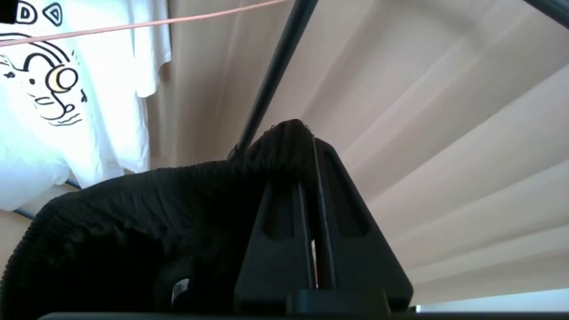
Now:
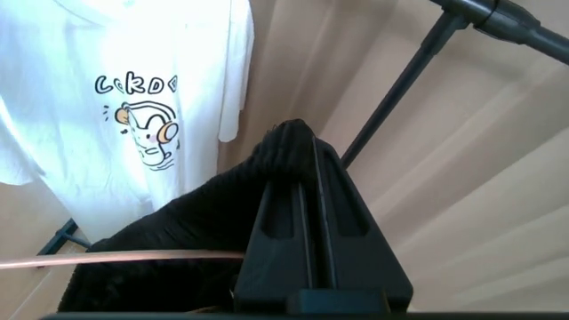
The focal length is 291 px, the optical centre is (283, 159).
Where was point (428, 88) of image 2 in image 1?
[372, 43]
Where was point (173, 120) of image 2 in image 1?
[67, 64]
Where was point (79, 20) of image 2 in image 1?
out of view
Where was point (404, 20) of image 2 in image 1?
out of view
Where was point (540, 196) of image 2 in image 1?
[489, 175]
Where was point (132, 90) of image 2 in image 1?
out of view
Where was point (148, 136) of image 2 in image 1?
[32, 81]
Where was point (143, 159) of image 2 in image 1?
[37, 111]
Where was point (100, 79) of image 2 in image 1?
out of view
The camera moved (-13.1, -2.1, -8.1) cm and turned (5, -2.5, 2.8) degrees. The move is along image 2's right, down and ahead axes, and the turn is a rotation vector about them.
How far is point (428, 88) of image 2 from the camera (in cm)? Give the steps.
Match in image 1: (372, 43)
Lens distortion: small
Without the rotation = (372, 43) rotated by (-5, 2.5, -2.8) degrees = (378, 66)
Disparity in x = 378 - 428 = -50 px
Pixels from centre = 378 - 283 = 95 px
Depth = (focal length * move right - pixels from centre * move ahead) / disparity = (291 * (-13.1) - 95 * (-8.1)) / (-50) = (-3812.1 - (-769.5)) / (-50) = -3042.6 / (-50) = 60.9 cm
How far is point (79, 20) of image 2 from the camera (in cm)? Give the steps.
Match in image 1: out of view, so can't triangulate
Estimated depth ≈ 39.5 cm
